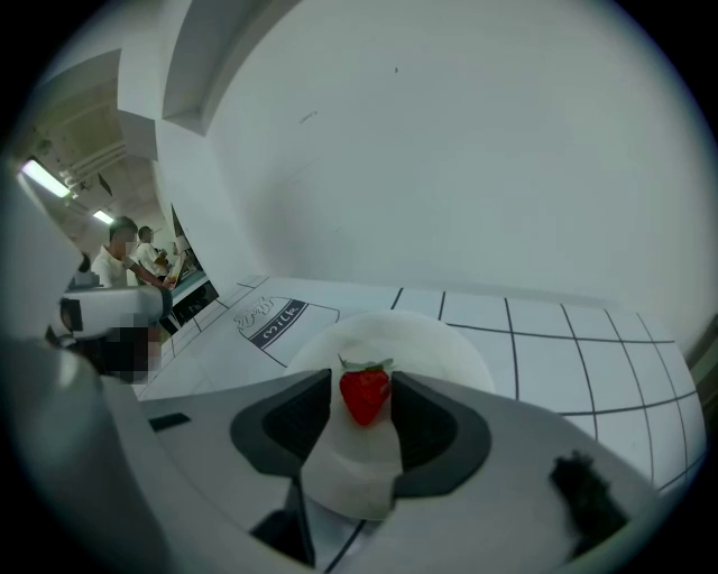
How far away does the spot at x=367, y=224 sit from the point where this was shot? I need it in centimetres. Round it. Around 30 centimetres.
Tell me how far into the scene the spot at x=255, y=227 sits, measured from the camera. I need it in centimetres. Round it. That's 53 centimetres.
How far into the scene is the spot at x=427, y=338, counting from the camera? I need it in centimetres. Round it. Around 14 centimetres.
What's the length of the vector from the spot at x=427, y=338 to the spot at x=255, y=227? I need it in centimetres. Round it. My estimate is 64 centimetres.
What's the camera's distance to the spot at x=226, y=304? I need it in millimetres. Approximately 299 millimetres.
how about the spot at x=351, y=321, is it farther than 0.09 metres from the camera yes
